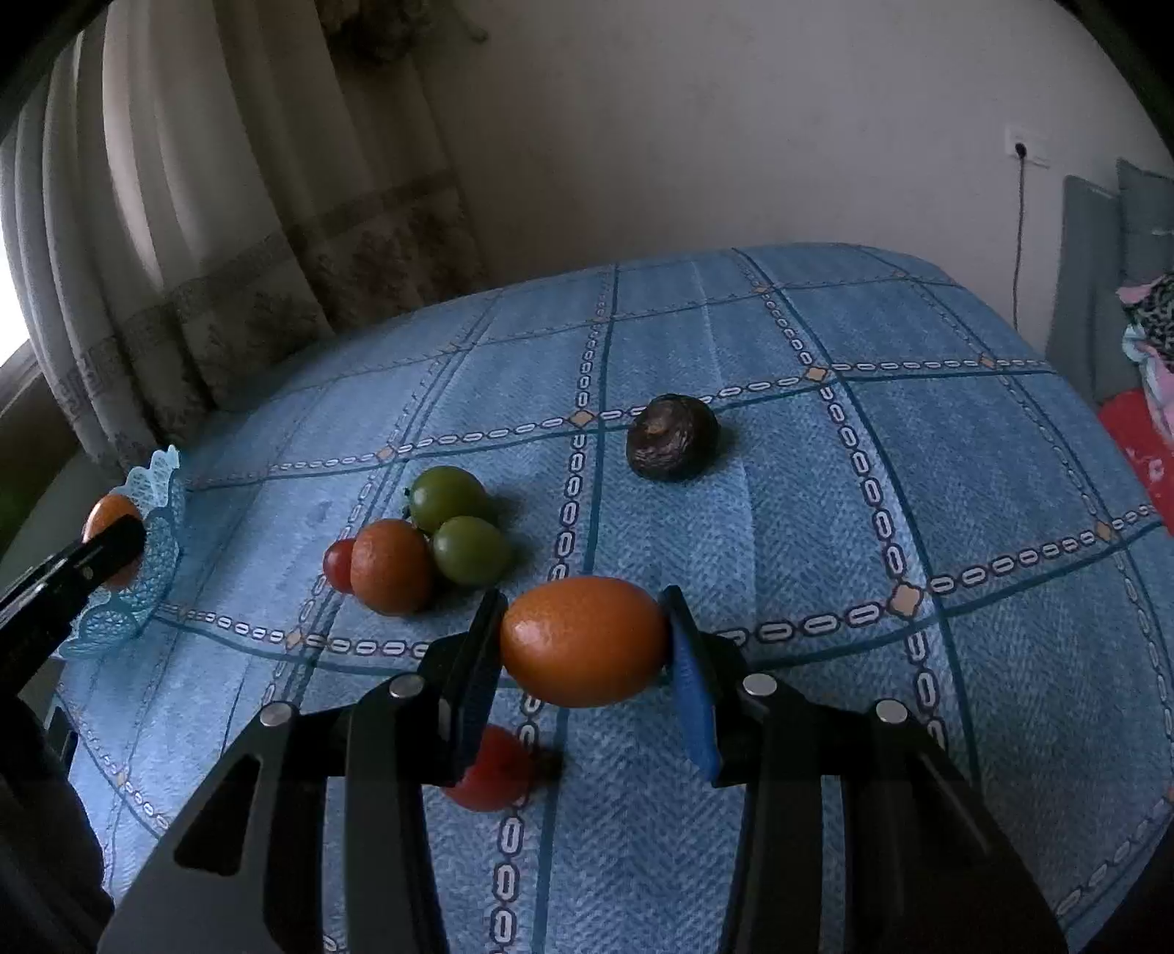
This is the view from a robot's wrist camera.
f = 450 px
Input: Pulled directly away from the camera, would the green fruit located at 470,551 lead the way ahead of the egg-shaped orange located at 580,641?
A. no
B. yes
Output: B
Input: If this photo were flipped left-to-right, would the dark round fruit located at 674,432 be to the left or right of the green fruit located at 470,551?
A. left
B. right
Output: A
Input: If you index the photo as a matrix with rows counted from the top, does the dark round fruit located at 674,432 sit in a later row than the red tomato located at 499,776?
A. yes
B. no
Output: B
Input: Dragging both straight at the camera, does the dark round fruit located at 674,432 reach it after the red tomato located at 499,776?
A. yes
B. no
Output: A
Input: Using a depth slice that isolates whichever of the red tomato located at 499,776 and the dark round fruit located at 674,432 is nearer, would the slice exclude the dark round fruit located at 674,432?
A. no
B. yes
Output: B
